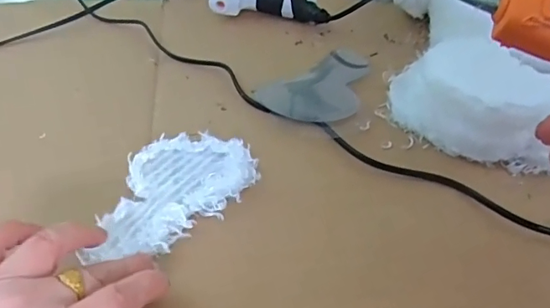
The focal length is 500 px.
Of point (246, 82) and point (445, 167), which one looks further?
point (246, 82)

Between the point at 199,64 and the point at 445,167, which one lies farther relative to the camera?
the point at 199,64

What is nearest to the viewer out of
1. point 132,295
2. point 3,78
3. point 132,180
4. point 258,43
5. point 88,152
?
point 132,295

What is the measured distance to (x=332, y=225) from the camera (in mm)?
339

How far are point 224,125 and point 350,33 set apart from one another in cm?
18.9

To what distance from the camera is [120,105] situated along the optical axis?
423mm

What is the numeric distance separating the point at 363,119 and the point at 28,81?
291 mm

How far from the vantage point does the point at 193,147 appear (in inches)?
14.75

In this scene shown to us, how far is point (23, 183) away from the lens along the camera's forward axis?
0.356 m

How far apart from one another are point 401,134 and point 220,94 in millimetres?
156

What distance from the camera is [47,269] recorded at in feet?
0.797

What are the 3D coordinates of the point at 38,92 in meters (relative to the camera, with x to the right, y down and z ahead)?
(-0.201, -0.053, 0.424)

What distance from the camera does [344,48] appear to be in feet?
1.609

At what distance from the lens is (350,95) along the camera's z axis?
423 mm

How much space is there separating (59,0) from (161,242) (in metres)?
0.369

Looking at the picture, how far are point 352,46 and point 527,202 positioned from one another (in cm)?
22.5

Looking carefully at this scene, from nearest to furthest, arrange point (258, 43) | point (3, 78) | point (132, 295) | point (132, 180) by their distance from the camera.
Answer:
point (132, 295)
point (132, 180)
point (3, 78)
point (258, 43)

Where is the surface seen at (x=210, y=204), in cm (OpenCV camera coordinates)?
(-4.4, 3.4, 33.3)

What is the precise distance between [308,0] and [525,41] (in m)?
0.291

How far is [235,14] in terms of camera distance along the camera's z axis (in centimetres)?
51.4

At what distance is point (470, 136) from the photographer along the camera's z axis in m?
0.362

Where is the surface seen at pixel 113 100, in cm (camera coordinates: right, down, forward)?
(-13.8, -4.6, 42.6)

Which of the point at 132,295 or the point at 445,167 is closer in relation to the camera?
the point at 132,295
